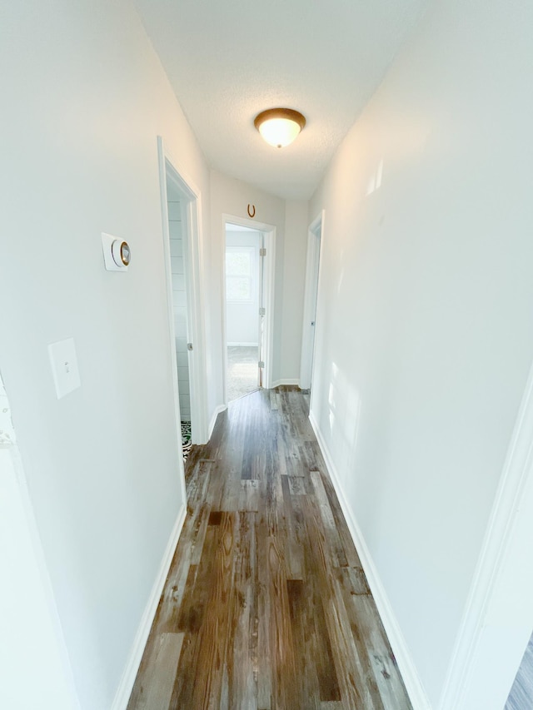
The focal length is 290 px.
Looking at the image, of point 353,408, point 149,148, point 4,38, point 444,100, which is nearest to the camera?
point 4,38

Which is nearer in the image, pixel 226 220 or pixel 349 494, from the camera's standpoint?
pixel 349 494

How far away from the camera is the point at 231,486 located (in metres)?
2.02

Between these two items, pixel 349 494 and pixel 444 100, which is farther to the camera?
pixel 349 494

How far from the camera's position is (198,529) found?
5.46 ft

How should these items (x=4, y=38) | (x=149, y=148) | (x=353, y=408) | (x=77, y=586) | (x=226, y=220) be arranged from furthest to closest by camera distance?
(x=226, y=220), (x=353, y=408), (x=149, y=148), (x=77, y=586), (x=4, y=38)

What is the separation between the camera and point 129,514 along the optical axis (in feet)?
3.46

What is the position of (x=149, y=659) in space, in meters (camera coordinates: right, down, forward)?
(-0.44, 1.16, 1.09)

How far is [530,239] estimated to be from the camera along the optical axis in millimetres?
602

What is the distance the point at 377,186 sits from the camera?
139 cm

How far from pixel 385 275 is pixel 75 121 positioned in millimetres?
1196

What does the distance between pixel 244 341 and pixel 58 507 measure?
212 inches

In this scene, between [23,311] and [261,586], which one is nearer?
[23,311]

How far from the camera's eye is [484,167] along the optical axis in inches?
28.7

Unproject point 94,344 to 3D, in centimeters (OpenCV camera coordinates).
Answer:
(-49, -3, 82)

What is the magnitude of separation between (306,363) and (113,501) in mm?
2976

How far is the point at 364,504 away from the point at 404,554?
42 centimetres

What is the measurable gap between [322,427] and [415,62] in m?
2.25

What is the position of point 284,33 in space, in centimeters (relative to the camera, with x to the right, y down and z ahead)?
(7, -123, 110)

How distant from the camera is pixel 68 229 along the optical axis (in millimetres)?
700

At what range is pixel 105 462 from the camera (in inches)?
34.9

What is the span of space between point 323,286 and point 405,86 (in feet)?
4.90

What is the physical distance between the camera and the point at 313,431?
2.77m
